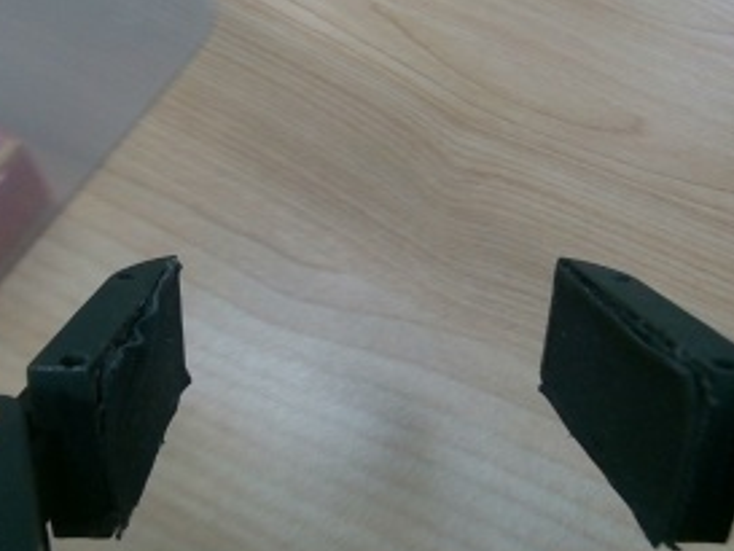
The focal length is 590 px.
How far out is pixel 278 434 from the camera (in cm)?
14.4

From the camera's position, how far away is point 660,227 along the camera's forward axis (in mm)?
186

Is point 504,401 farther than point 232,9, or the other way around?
point 232,9

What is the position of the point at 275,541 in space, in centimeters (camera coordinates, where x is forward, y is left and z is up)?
(13.5, 2.1, -6.1)

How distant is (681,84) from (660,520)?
0.589ft

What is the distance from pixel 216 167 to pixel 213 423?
0.239 feet

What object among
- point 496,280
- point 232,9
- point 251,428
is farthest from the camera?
point 232,9

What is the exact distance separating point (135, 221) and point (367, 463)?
8.9 centimetres

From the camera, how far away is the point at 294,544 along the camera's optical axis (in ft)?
0.445

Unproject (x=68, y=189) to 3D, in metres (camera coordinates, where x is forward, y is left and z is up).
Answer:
(0.157, 0.084, 0.024)

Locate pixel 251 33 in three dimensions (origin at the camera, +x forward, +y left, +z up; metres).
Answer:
(0.188, 0.038, 0.080)

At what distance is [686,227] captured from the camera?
0.614 ft

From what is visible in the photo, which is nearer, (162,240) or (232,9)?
(162,240)

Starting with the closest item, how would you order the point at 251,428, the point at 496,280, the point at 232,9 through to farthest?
1. the point at 251,428
2. the point at 496,280
3. the point at 232,9

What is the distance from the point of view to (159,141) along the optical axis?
16.8 cm

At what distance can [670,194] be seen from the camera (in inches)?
7.51

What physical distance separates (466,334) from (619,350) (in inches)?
3.06

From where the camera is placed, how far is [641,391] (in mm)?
80

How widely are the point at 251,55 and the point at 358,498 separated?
13.7 cm

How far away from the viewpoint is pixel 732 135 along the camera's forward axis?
204 mm

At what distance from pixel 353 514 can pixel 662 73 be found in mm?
180

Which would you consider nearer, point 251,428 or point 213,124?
point 251,428

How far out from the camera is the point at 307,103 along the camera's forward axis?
182 millimetres
